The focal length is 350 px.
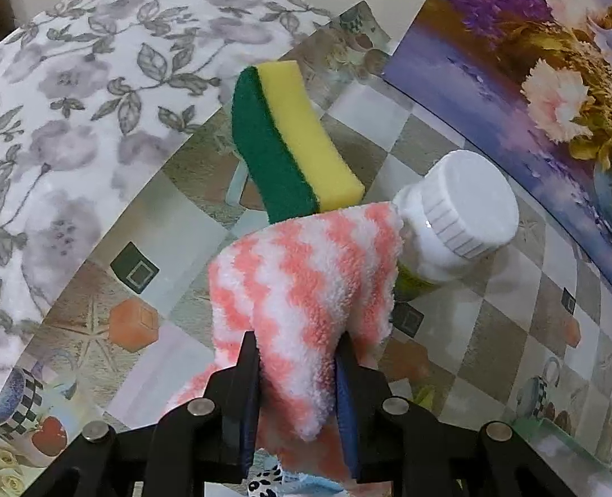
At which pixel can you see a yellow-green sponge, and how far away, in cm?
[294, 143], 16.4 cm

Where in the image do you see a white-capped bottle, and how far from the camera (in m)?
(457, 210), 0.138 m

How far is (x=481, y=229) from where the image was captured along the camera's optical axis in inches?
5.44

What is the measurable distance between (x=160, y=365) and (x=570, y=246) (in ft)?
1.355

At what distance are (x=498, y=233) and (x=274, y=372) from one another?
11.5 cm

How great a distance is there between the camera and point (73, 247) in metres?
0.187

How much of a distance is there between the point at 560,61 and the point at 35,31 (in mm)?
542

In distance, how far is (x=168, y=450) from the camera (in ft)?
0.192

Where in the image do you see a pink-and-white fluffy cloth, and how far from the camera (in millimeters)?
(303, 277), 113 millimeters

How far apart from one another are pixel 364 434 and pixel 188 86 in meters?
0.280

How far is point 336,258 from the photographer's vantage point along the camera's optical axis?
0.118 metres

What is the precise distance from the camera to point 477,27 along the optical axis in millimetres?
234

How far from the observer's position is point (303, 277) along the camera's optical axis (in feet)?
0.370

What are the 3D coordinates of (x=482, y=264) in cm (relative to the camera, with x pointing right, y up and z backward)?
(14.9, -1.3, -26.3)

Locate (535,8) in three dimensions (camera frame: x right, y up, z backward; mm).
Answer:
(200, 207, -193)

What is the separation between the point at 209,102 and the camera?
0.832 feet

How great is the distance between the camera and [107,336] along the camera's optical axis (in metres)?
0.170

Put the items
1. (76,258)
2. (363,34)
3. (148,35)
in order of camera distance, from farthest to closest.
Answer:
(363,34) > (148,35) > (76,258)

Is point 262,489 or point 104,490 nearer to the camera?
point 104,490
